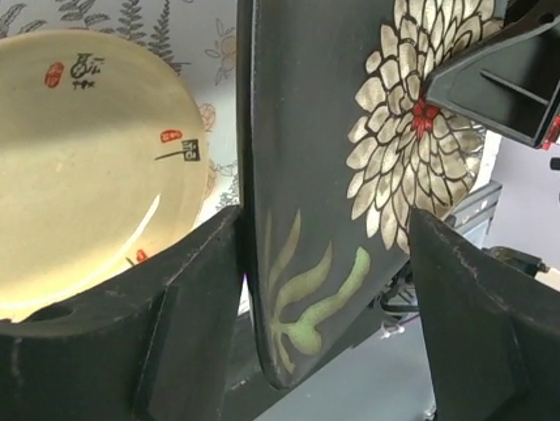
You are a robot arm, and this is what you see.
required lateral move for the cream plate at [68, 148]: left
